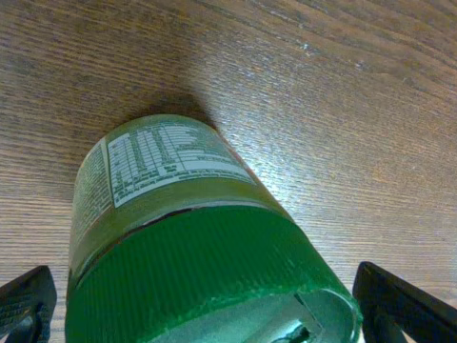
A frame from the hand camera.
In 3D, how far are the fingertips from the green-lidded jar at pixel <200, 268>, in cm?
Approx. 4.0 centimeters
